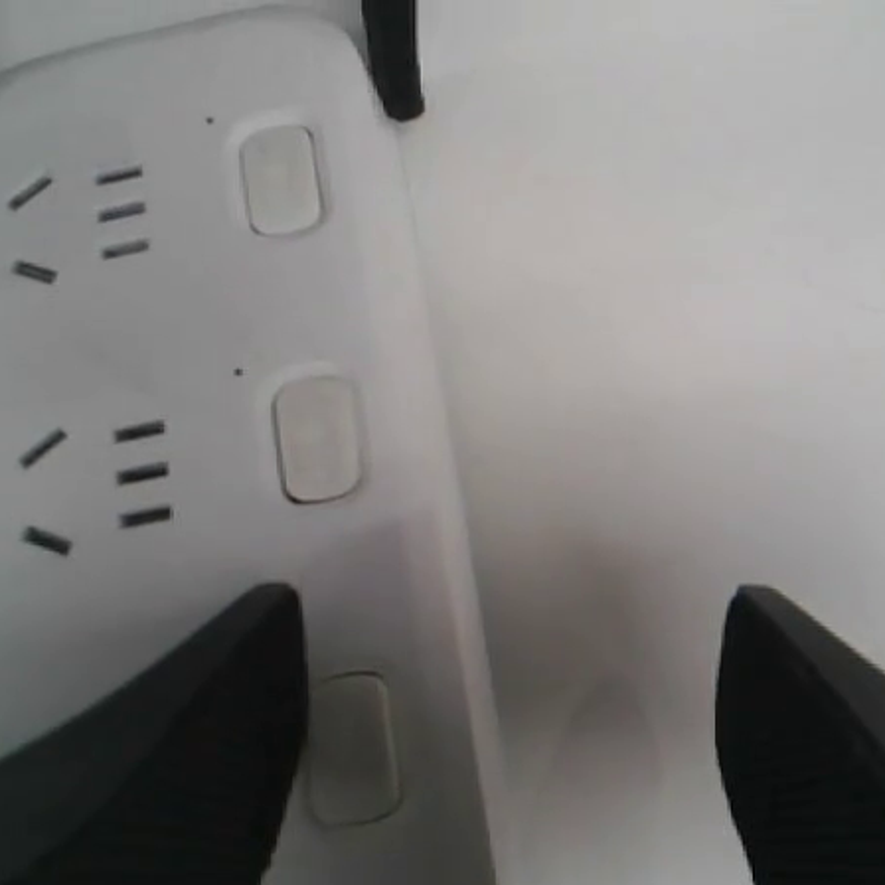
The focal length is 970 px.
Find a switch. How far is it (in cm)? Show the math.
Position in the image: (348, 747)
Edge pixels: (340, 676), (358, 825)
Size in pixels = sqrt((358 - 340)^2 + (825 - 676)^2) = 150 px
Real size: about 1.8 cm
Distance from the camera = focal length * real size / size in pixels = 970 * 1.8 / 150 = 11.6 cm
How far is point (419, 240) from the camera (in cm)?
17.0
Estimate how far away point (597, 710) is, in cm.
14.9
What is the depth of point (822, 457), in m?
0.155
